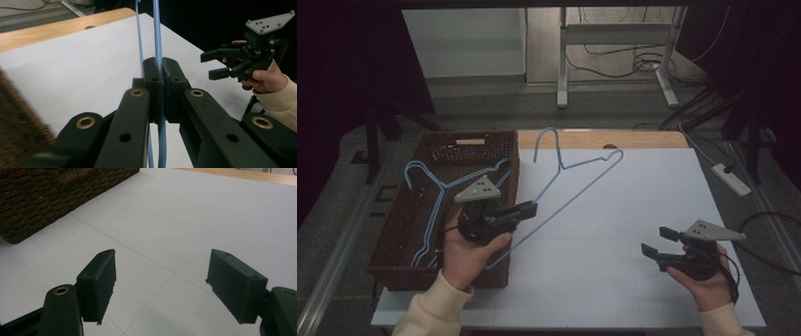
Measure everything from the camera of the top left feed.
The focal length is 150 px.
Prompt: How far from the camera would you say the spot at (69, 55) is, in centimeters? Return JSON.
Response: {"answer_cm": 37.6}

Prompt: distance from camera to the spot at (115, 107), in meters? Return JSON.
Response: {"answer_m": 0.317}

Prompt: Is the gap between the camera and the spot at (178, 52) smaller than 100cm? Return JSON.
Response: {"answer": true}

